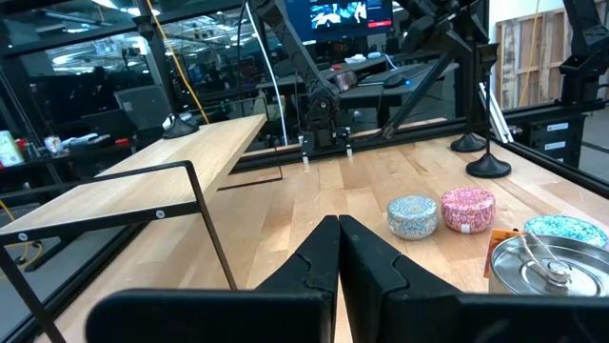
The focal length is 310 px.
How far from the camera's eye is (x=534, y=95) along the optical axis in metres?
3.26

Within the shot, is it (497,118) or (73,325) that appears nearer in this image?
(73,325)

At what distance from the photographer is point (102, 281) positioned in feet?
1.47

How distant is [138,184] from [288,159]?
468 millimetres

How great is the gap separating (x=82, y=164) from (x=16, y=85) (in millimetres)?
1444

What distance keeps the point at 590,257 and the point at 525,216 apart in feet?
0.70

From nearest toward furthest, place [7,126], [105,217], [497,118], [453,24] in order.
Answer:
[105,217], [453,24], [497,118], [7,126]

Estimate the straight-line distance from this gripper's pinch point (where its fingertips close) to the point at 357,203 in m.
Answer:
0.41

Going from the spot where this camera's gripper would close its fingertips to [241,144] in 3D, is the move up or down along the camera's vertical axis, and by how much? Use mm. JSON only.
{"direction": "up", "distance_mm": 61}

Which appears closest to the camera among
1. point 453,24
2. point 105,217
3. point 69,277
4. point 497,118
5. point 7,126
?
point 105,217

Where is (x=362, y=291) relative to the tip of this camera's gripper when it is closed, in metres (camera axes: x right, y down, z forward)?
(0.003, 0.009, -0.036)

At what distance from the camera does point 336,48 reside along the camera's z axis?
4.875 ft

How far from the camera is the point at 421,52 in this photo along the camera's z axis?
5.322 feet

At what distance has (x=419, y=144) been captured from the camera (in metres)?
0.73

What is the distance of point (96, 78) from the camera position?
2855 mm

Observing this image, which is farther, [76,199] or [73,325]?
[73,325]

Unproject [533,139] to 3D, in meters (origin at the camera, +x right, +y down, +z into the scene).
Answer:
(0.532, -0.083, 0.718)

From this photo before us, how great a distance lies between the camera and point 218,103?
2739 millimetres

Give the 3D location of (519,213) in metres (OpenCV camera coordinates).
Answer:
(0.279, 0.052, 0.402)

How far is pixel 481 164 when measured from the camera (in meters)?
0.54

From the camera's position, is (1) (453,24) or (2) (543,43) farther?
(2) (543,43)

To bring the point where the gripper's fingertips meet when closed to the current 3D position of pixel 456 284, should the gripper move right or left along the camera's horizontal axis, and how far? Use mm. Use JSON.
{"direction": "right", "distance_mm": 143}

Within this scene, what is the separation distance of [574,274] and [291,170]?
0.59 m

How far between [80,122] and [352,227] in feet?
9.34

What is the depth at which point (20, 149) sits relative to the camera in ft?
6.42

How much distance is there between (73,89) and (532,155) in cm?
350.9

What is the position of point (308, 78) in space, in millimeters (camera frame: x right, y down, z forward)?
(4, -221, 707)
